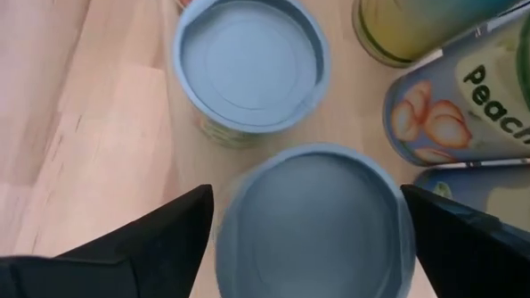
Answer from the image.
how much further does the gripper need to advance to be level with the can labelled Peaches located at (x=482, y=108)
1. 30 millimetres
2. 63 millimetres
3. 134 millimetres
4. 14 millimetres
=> 1
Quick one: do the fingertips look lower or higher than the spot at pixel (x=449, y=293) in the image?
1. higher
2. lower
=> 1
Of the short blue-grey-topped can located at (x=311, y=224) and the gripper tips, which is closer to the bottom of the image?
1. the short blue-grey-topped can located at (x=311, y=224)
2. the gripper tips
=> 1
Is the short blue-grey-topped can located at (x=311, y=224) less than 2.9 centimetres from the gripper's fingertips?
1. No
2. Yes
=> 2
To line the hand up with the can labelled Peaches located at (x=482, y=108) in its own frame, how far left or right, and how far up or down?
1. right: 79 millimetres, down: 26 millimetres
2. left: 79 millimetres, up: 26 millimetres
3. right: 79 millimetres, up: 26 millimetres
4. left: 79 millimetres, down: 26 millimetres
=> 3
